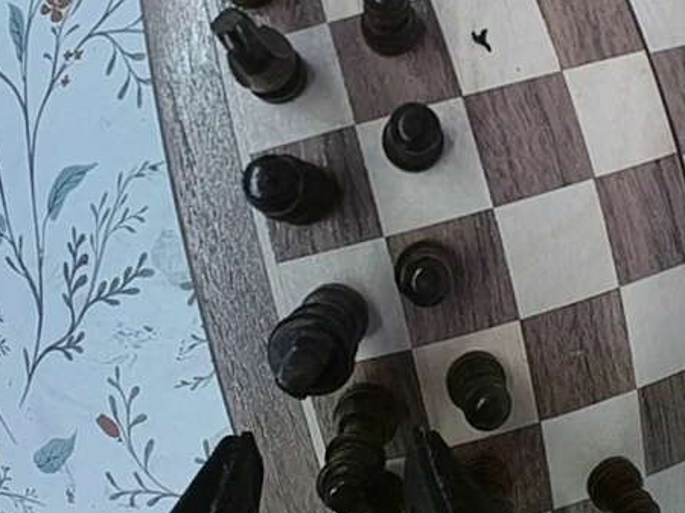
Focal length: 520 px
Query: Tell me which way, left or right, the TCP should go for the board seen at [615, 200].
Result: Right.
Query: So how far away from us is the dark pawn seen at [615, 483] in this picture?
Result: 10.9 centimetres.
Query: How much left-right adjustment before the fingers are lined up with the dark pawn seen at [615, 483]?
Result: Right by 7.8 centimetres.
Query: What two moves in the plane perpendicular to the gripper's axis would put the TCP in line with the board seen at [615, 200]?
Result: Right by 7.8 centimetres, then up by 3.1 centimetres.
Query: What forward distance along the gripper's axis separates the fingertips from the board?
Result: 5.0 centimetres.
